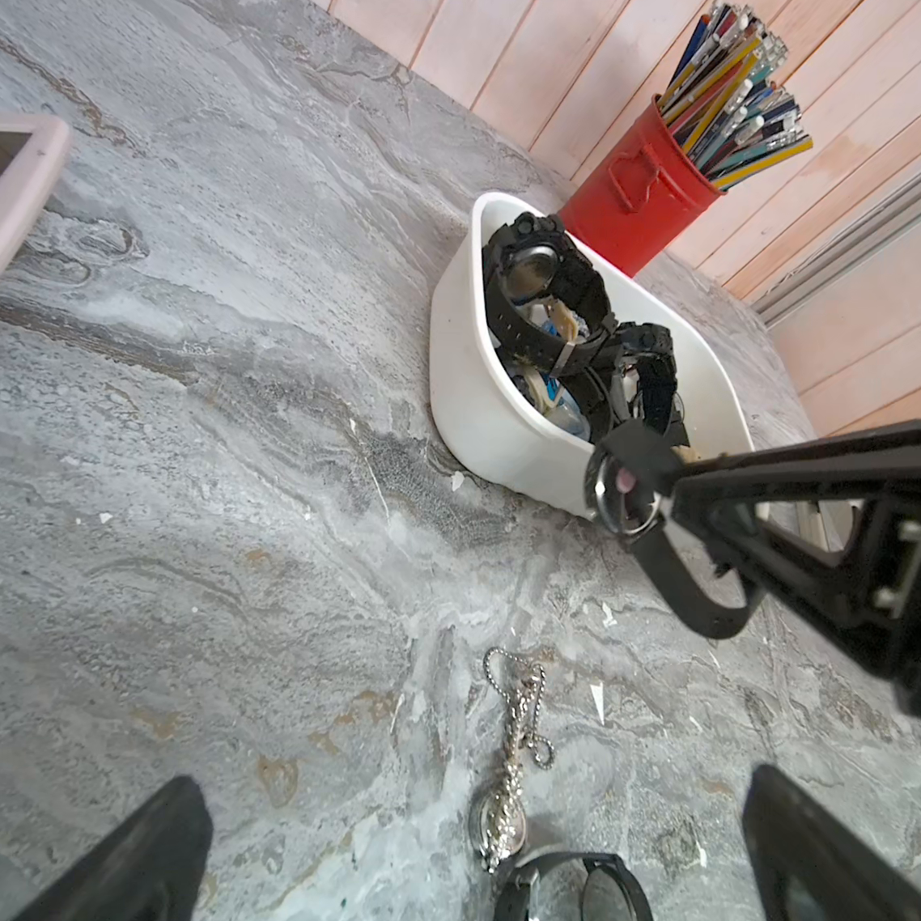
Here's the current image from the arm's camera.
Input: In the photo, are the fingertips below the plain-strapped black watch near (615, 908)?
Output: No.
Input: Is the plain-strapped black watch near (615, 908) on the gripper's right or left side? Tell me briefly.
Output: Should be right.
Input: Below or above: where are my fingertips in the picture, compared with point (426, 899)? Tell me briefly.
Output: In the picture, the fingertips are above point (426, 899).
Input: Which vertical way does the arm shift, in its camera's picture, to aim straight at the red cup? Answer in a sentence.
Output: That's a move up.
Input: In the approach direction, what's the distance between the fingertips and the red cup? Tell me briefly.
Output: Something like 41.8 centimetres.
